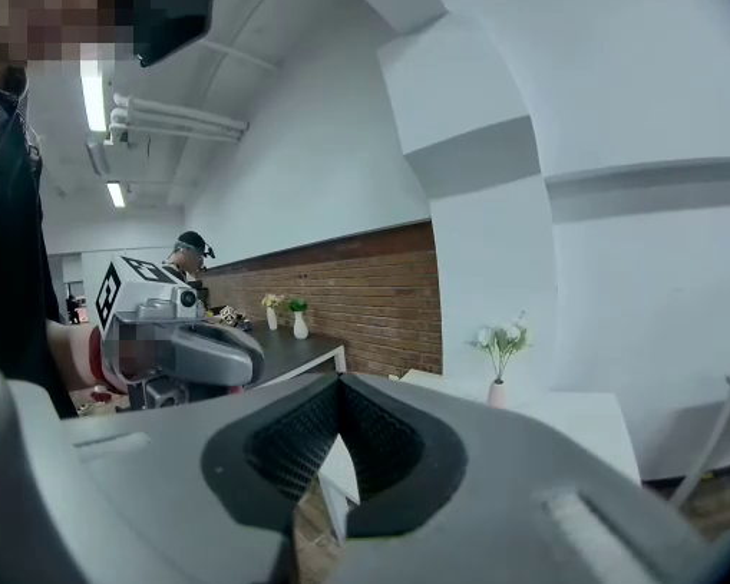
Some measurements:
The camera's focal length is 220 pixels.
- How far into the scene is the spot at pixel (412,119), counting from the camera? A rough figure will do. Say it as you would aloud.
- Fifty-four centimetres.
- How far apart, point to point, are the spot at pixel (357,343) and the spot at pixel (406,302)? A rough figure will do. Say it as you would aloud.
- Forty-five centimetres.
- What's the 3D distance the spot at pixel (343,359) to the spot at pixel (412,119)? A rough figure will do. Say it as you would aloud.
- One hundred thirty-two centimetres.
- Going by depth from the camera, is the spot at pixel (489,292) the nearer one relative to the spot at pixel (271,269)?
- Yep.
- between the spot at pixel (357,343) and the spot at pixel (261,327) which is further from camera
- The spot at pixel (261,327).
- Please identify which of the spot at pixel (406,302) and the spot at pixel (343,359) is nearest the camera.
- The spot at pixel (406,302).
